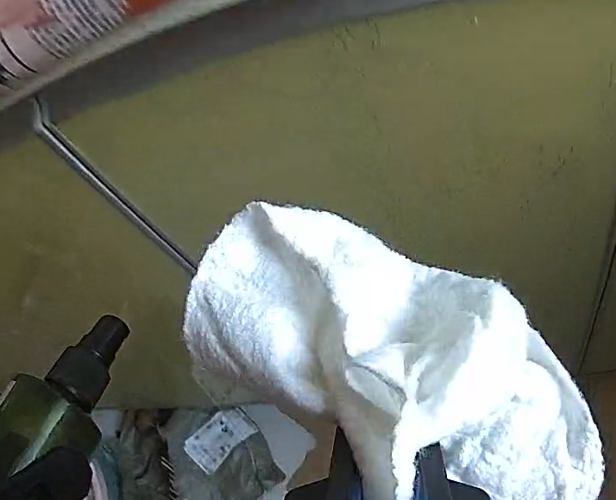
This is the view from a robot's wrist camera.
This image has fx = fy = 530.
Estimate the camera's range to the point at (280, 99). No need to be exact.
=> 25 centimeters
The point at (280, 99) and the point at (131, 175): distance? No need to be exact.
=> 11 centimeters
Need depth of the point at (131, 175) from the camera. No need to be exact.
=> 31 centimeters
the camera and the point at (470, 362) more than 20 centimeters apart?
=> no
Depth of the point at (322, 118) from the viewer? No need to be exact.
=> 26 centimeters
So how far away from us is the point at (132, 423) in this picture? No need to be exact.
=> 86 centimeters
